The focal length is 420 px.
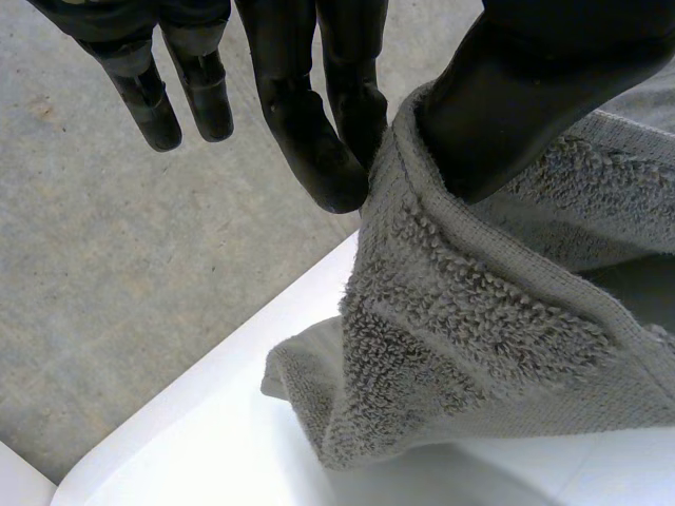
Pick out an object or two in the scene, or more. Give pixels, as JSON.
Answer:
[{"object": "grey terry towel", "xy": [475, 349]}]

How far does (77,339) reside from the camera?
1.930 ft

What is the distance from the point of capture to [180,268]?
635 millimetres

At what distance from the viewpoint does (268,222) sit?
681mm

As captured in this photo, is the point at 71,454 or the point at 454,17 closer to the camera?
the point at 71,454

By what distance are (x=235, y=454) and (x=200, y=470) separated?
0.042 m

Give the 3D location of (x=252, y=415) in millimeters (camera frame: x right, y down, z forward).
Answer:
(-82, 153, 395)

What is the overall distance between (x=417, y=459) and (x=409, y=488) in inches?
0.71

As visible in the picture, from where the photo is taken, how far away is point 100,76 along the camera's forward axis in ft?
1.869

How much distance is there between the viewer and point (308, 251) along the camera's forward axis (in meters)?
0.712

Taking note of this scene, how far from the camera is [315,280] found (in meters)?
0.634

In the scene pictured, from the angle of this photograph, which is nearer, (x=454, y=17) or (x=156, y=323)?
(x=156, y=323)

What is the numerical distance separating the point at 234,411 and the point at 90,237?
347 mm

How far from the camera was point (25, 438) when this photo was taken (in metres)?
0.574

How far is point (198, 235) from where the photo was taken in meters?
0.641

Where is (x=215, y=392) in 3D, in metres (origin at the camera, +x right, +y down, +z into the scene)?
(-0.148, 0.164, 0.497)

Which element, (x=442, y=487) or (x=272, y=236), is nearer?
(x=442, y=487)

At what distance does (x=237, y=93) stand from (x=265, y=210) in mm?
187
